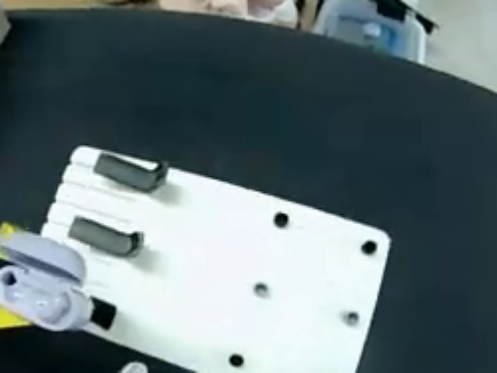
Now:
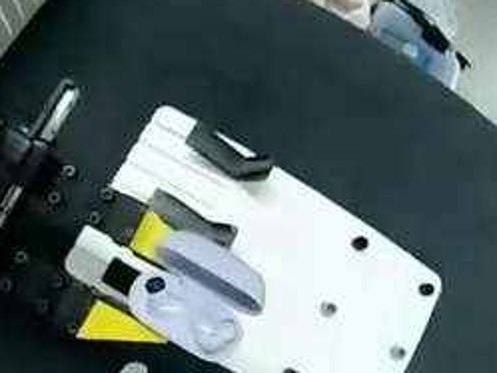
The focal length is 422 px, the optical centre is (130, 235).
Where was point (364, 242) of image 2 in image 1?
[284, 217]
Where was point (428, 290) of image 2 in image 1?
[370, 248]
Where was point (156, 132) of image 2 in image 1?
[75, 170]
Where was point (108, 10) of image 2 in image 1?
[28, 77]
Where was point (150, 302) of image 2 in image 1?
[7, 291]
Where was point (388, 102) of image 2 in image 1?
[290, 81]
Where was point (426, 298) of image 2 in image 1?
[371, 256]
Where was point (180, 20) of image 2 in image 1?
[86, 69]
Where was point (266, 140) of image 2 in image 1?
[173, 151]
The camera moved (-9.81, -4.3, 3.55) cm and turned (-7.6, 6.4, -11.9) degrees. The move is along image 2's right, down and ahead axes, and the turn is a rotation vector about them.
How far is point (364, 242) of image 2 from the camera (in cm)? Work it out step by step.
Match in image 1: (284, 217)
Lens distortion: too large to triangulate
Depth by eye ≈ 31.0 cm
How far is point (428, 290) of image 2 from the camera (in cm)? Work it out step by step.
Match in image 1: (370, 248)
Lens distortion: too large to triangulate
Depth by eye ≈ 29.9 cm
